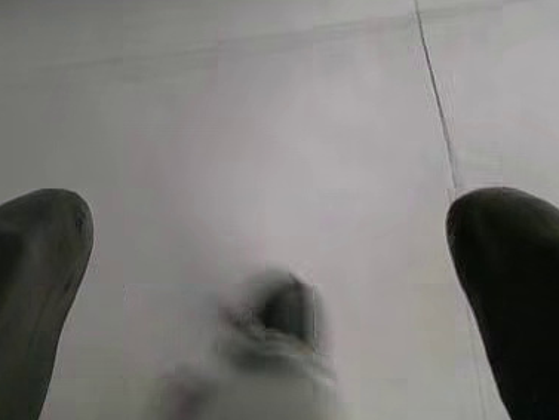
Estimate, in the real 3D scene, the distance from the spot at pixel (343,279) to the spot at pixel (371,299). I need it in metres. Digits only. 0.035
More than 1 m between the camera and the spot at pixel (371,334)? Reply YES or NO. NO
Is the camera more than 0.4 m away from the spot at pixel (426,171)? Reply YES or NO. YES
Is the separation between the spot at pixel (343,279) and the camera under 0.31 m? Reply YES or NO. NO
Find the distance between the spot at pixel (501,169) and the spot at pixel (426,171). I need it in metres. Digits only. 0.079
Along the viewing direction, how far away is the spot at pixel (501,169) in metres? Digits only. 0.657
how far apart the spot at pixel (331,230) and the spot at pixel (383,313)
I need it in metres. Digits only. 0.100
